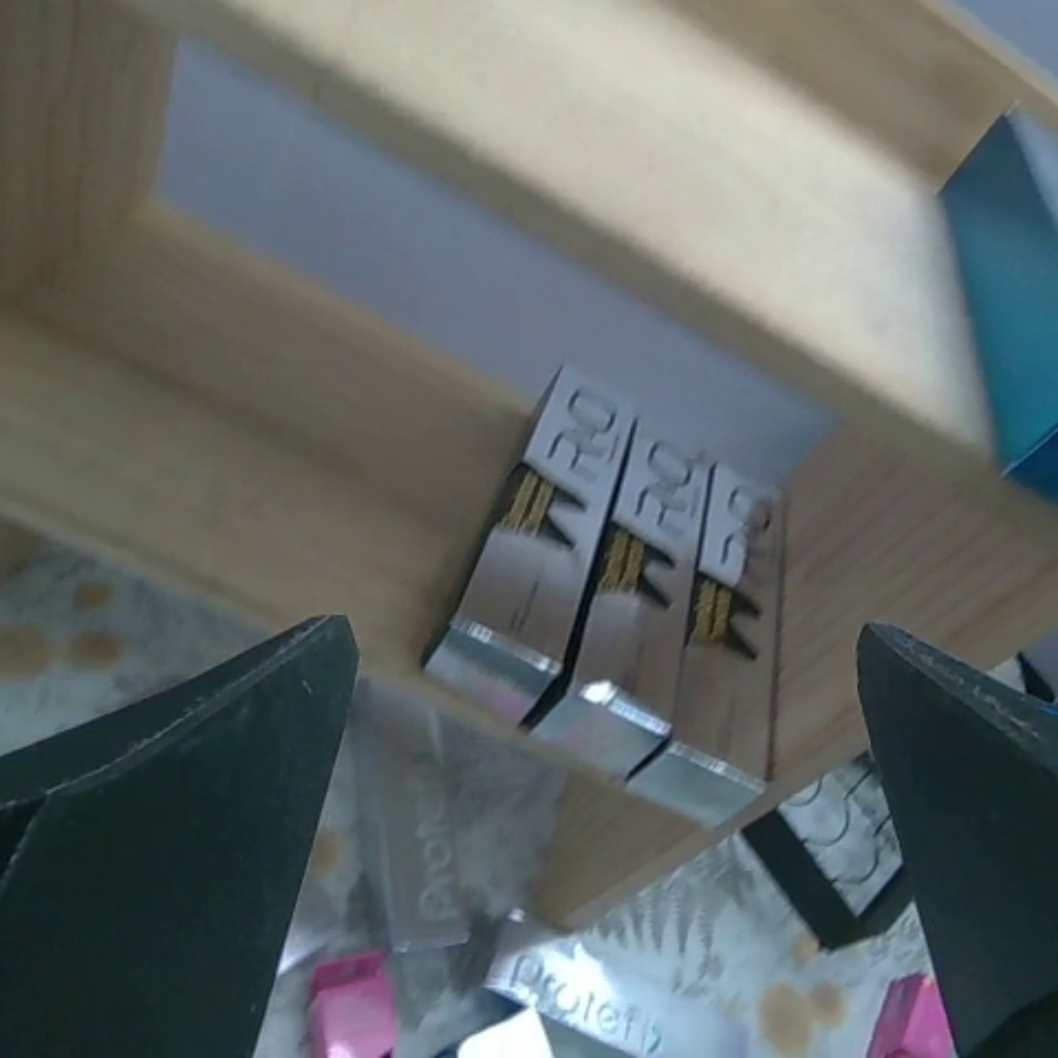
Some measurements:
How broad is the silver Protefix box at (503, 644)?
1.9 in
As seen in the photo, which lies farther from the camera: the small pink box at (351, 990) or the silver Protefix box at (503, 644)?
the small pink box
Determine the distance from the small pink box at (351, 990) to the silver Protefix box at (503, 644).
9.2 in
